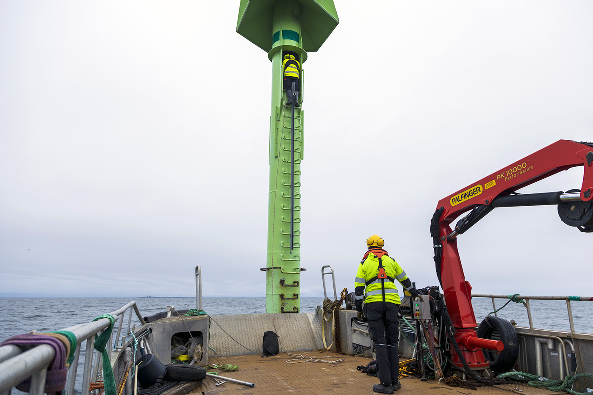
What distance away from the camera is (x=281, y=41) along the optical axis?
11.2m

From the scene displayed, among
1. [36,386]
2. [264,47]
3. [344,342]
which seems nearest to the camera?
[36,386]

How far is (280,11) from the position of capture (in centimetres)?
1156

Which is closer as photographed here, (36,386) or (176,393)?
(36,386)

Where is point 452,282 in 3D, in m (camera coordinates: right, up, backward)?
(2.42, -1.31, -6.03)

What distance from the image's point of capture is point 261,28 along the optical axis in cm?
1251

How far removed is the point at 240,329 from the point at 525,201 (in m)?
6.43

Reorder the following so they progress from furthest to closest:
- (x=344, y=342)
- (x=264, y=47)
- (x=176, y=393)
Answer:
(x=264, y=47)
(x=344, y=342)
(x=176, y=393)

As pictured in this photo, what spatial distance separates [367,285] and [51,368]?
15.0ft

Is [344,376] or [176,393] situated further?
[344,376]

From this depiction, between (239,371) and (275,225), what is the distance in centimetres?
418

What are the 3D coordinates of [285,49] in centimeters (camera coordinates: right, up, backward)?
(-32, 428, -1123)

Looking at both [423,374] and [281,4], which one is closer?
[423,374]

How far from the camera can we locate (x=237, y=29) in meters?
12.4

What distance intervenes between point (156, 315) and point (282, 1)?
9411mm

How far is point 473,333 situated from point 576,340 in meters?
1.30

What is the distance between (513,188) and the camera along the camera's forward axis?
5.39 m

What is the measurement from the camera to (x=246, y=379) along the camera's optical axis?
242 inches

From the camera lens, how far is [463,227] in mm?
5977

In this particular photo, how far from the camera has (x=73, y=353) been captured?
2.00 m

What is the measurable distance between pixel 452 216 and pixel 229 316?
553cm

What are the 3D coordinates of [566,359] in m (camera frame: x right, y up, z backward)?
(3.82, -2.29, -5.49)

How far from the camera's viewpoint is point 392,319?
18.1 ft
